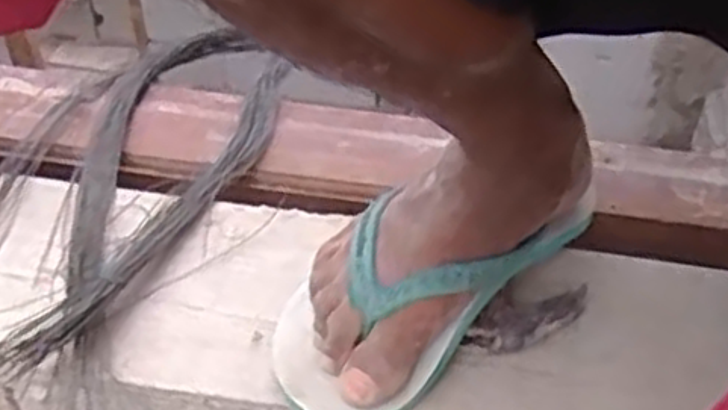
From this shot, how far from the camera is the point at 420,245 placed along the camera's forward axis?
0.56m

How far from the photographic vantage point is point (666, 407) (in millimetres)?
577

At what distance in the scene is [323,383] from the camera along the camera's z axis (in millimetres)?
565

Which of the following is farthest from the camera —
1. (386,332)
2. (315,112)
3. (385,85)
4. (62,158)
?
(315,112)

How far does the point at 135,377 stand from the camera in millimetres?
586

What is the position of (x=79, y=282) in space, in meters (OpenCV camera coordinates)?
(-0.169, 0.046, 0.610)

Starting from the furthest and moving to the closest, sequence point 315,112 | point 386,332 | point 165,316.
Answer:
1. point 315,112
2. point 165,316
3. point 386,332

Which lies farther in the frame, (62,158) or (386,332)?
(62,158)

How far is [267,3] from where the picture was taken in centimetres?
33.5

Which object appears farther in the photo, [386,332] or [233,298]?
[233,298]

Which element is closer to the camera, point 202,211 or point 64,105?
point 202,211

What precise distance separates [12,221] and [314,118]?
23.7 centimetres

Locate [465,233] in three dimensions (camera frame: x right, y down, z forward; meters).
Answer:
(0.057, 0.016, 0.545)

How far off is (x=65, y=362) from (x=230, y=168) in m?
0.18

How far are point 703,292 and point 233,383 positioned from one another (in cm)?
30.8

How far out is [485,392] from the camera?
57.2cm

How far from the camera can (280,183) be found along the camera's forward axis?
0.71 m

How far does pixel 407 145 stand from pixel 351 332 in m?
0.23

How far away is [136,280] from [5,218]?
109 mm

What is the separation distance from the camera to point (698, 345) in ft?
1.99

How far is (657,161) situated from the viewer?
747 mm

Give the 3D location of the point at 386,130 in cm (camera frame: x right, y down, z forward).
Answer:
(1.9, -5.9, 78.1)

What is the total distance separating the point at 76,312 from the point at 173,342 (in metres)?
0.06
